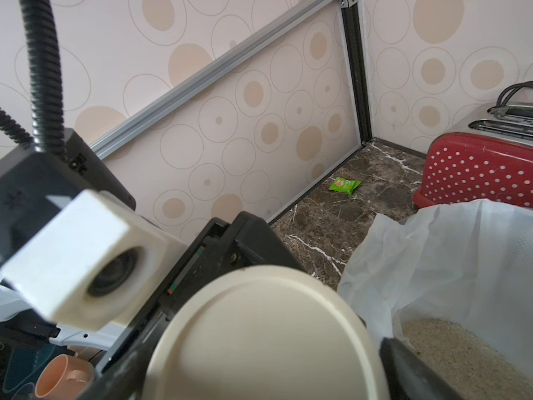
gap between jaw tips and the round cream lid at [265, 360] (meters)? About 0.017 m
